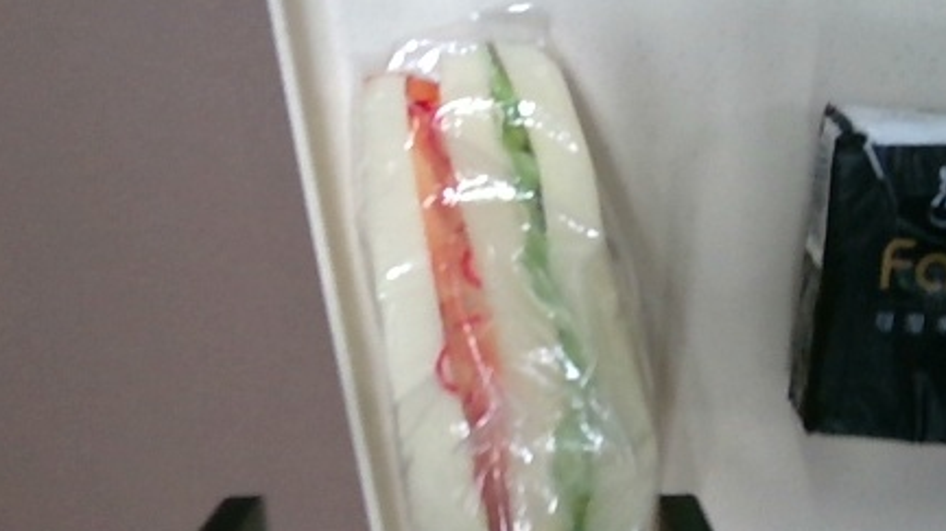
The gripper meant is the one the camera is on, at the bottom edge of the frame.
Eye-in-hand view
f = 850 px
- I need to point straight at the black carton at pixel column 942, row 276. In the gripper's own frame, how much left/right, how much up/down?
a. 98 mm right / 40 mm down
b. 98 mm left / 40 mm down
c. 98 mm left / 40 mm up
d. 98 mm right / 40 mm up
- d. 98 mm right / 40 mm up
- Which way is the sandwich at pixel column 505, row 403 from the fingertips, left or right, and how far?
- 7 mm right
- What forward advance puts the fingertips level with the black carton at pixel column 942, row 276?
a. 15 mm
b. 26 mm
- b. 26 mm
